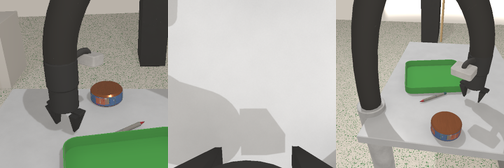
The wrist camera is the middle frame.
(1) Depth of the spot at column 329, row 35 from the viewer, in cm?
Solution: 13.0 cm
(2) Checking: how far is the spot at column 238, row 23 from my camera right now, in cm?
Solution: 13.5 cm
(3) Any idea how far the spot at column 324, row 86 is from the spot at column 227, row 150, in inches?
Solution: 3.4 in
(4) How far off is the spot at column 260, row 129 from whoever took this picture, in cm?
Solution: 14.8 cm
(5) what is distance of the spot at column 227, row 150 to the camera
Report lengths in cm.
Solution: 15.4 cm
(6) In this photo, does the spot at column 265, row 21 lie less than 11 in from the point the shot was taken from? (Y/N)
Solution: Y
